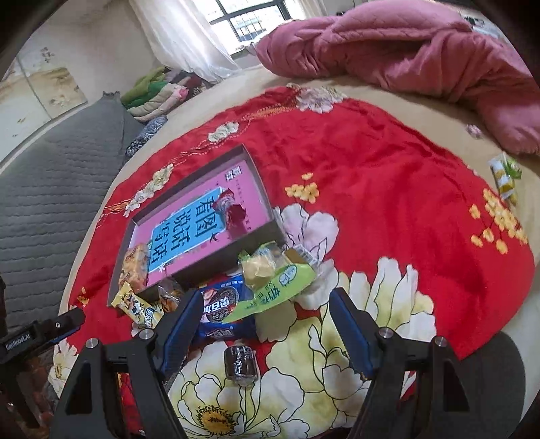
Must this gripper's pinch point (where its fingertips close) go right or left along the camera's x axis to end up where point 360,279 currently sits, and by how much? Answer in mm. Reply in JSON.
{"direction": "right", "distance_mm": 77}

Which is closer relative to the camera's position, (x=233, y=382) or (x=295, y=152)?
(x=233, y=382)

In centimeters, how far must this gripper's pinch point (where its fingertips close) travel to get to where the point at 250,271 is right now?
4.8

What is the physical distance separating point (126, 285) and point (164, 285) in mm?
84

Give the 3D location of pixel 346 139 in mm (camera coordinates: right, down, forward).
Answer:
(127, -156, 292)

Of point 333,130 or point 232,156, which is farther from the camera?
point 232,156

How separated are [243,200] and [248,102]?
0.426 metres

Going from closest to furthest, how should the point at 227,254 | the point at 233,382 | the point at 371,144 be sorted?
the point at 233,382
the point at 227,254
the point at 371,144

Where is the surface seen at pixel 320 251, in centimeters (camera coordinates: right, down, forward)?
(5.2, 1.5, 20.2)

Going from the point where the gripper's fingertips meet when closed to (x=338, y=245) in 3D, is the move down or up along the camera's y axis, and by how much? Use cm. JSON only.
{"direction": "up", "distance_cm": 2.8}

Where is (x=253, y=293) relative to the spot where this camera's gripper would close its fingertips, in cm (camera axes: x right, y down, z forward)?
(-1.4, 1.4, 5.2)

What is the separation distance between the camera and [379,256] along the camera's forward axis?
0.162m

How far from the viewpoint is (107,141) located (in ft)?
3.143

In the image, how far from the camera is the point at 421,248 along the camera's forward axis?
6.05 inches

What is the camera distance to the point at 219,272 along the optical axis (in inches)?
9.34

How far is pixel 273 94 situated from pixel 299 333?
1.879 feet

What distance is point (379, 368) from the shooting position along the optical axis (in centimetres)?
5.3

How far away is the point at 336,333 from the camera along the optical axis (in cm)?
14.2

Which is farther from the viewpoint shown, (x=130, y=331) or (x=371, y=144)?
(x=371, y=144)

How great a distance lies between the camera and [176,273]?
0.722 ft

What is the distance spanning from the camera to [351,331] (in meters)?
0.080

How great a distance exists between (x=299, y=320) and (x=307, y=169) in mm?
207

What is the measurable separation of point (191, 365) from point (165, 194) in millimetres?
334

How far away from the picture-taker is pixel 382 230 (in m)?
0.175

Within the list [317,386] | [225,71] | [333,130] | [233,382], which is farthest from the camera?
[225,71]

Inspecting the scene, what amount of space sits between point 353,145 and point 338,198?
12.7cm

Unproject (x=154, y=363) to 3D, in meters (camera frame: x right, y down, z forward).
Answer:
(-0.042, 0.047, 0.057)
